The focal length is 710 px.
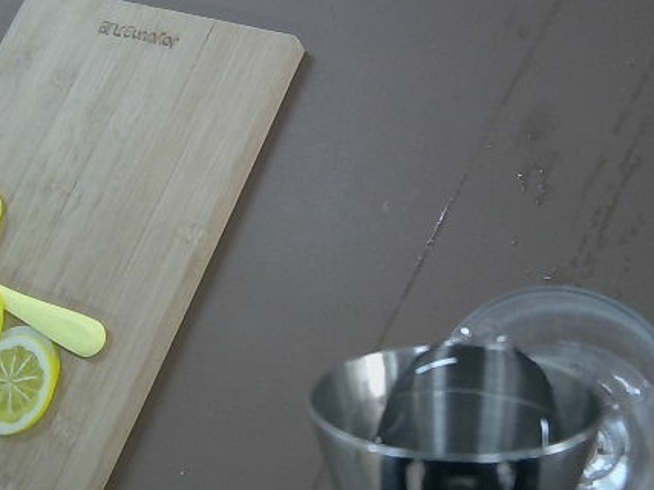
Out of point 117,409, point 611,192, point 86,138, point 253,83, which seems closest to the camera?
point 611,192

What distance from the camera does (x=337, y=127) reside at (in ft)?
1.464

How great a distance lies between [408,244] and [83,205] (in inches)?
8.51

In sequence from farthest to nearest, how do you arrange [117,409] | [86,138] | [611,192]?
[86,138] → [117,409] → [611,192]

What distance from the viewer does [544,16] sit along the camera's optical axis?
420 mm

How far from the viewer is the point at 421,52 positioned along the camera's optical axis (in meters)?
0.442

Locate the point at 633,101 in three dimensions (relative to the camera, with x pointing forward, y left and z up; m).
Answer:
(0.383, -0.169, 0.079)

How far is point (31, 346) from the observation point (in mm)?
442

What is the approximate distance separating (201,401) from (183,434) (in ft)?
0.067

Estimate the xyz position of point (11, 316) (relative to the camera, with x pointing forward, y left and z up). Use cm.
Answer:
(45.9, 19.4, -4.4)

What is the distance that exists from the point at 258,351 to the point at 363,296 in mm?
70

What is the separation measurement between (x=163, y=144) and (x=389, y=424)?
1.106 ft

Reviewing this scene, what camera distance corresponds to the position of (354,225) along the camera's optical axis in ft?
1.378

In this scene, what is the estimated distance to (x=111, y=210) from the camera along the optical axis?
0.467 metres

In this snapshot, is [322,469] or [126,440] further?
[126,440]

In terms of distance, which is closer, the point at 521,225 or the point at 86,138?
the point at 521,225

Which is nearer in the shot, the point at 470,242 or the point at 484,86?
the point at 470,242

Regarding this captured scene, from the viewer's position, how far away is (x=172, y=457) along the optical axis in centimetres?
41.3

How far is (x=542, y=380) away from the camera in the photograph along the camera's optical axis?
0.177 meters

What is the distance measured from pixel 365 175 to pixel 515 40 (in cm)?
12.1

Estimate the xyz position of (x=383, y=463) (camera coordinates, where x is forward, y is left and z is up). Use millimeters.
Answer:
(140, -11, -43)

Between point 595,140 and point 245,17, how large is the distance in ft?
0.836

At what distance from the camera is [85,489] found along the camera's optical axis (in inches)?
16.04
